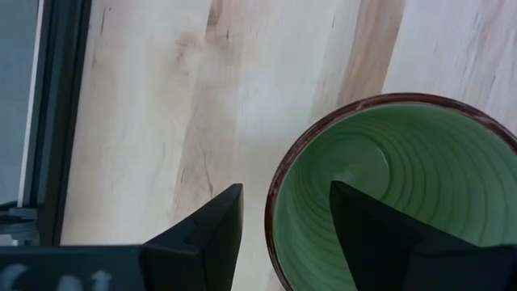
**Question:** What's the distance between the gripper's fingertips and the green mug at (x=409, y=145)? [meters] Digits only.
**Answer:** 0.081

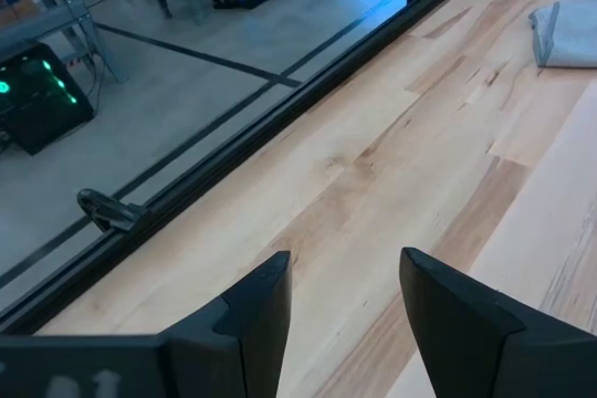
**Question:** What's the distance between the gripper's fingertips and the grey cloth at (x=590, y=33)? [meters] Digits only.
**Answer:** 0.434

